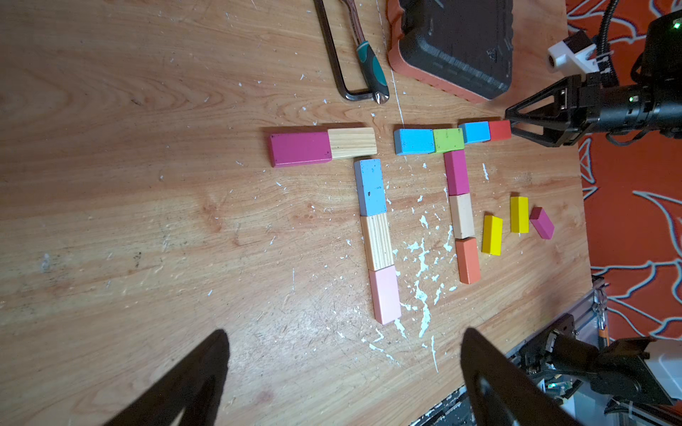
Relative to the hand, does the magenta block @ (295,148) fall on the left or right?

left

To aim at the blue block @ (368,167), where should the TCP go, across and up or down, in inches?

right: 1.1; up: 0.1

Need the left-right offset of the yellow block @ (519,201) wrt the fingertips. (Unit: inches)

right: 12.1

Along the approach axis, how far is the magenta block @ (295,148) ahead of the jaws, in inches? Digits only.

6.7

